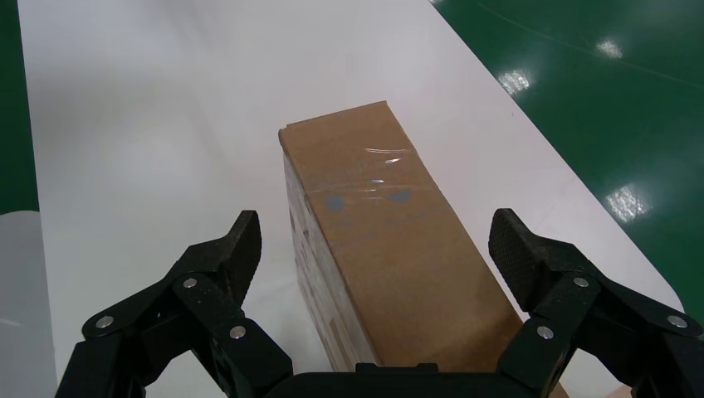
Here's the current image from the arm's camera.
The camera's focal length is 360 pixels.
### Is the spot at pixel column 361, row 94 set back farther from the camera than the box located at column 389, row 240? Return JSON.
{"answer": true}

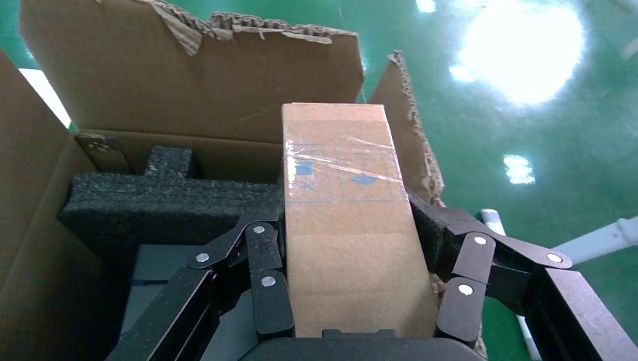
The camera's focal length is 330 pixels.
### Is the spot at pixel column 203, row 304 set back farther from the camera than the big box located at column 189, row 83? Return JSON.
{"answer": false}

